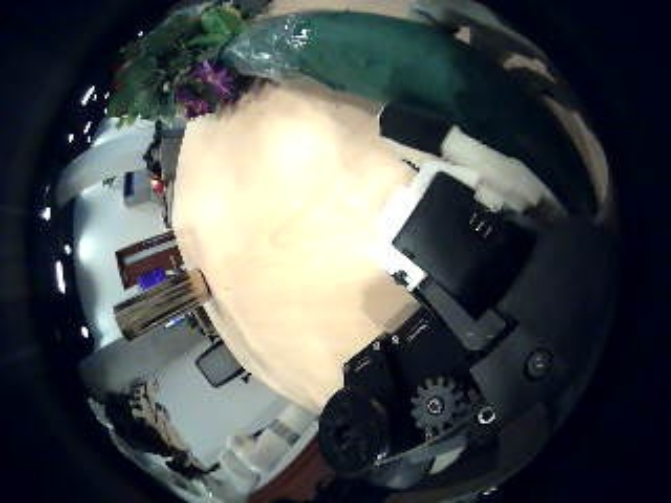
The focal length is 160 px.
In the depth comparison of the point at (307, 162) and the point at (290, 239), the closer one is the point at (307, 162).
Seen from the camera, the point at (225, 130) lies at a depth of 135mm.
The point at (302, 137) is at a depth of 91mm.
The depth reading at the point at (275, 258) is 142mm.
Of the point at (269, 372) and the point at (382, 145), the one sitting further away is the point at (269, 372).
